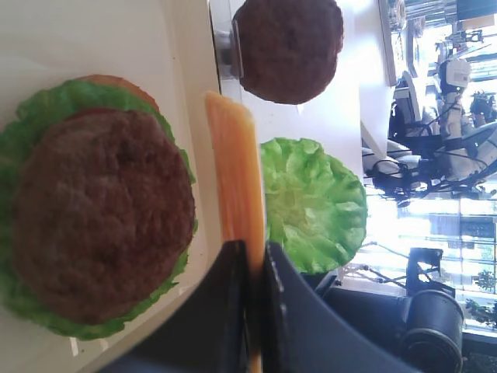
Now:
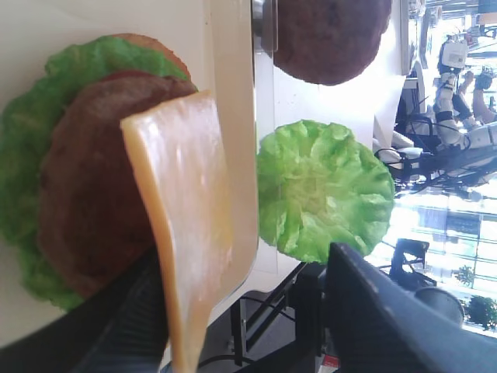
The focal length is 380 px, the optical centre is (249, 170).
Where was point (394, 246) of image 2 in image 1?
[407, 256]
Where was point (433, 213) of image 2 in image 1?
[446, 219]
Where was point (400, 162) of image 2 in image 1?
[400, 171]
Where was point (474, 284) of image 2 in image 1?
[495, 289]
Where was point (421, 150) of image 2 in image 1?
[419, 157]
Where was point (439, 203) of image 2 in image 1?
[450, 209]
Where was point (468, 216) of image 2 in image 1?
[481, 219]
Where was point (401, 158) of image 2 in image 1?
[400, 167]
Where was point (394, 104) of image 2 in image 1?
[385, 114]
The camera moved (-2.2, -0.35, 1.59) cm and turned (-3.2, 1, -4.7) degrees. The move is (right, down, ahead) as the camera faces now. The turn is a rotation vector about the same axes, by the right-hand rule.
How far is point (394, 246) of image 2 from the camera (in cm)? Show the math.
Same point in image 1: (407, 256)
Lens distortion: small
Without the rotation = (407, 256) rotated by (3.2, -1, 4.7) degrees = (391, 246)
Shift in x = 391 − 394 = -3 px, too small to triangulate
Depth by eye ≈ 352.1 cm
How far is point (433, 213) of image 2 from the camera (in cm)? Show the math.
Same point in image 1: (446, 219)
Lens distortion: small
Without the rotation = (446, 219) rotated by (3.2, -1, 4.7) degrees = (433, 213)
Shift in x = 433 − 433 = 0 px, too small to triangulate
Depth by eye ≈ 409.3 cm
